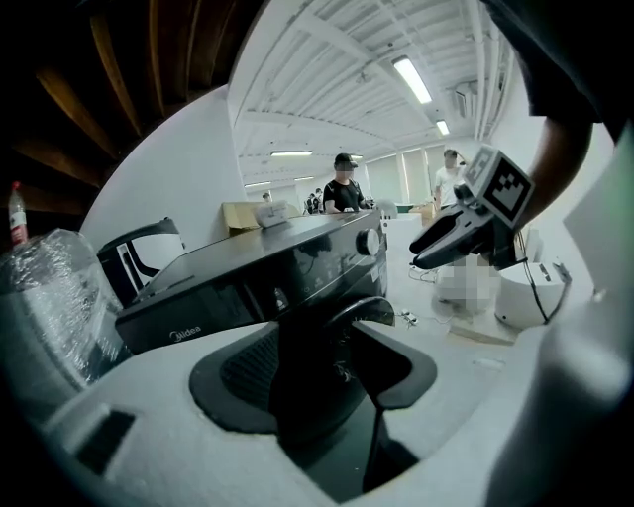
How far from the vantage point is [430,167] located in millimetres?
3998

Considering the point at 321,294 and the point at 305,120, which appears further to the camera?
the point at 305,120

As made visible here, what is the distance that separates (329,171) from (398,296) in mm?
5465

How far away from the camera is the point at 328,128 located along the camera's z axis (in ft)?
9.449

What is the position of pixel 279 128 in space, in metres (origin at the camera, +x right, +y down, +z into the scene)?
(-0.775, -2.525, 2.557)

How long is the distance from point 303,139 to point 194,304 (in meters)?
4.366

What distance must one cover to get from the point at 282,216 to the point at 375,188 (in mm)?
6022

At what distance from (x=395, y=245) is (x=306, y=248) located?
327.5cm

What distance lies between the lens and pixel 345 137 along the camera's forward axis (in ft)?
11.798

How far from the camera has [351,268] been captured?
31.8 cm

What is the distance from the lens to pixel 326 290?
274mm

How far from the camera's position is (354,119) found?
8.900ft

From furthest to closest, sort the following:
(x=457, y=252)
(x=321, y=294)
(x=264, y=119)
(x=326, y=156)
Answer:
(x=326, y=156), (x=264, y=119), (x=321, y=294), (x=457, y=252)

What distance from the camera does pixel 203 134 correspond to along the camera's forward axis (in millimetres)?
1044

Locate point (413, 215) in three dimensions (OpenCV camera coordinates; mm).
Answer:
(2173, -774, 2996)

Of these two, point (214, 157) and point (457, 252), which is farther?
point (214, 157)

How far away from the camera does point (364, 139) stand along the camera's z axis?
12.592 feet

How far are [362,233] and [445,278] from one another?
142.2 cm

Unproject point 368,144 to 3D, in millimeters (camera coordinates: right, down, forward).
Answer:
(1688, -3518, 4234)

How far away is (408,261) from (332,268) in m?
2.544

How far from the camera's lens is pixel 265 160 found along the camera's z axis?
160.61 inches

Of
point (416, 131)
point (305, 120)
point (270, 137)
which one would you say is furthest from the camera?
point (416, 131)
